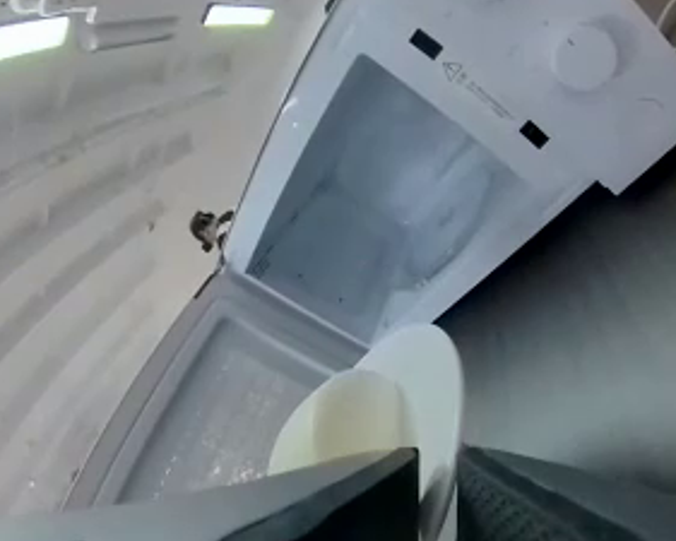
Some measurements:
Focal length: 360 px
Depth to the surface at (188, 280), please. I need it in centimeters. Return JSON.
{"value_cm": 515}
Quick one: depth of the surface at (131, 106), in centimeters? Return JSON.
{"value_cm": 359}
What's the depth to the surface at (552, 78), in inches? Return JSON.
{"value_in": 7}
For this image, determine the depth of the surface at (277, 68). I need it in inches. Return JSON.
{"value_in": 179}
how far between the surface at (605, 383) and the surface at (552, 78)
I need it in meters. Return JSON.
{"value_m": 0.19}
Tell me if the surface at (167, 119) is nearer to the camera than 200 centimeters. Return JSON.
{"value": false}
